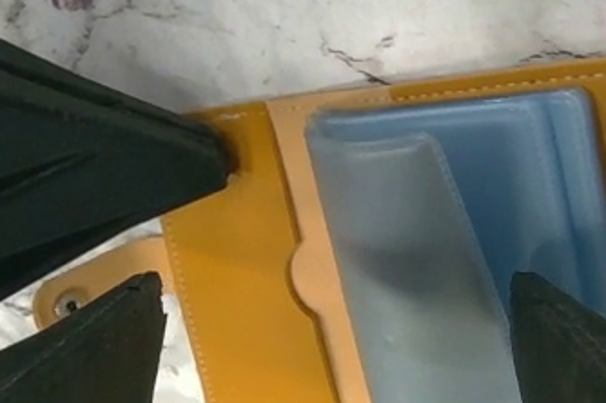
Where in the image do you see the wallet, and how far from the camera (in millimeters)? (x=238, y=302), 220 millimetres
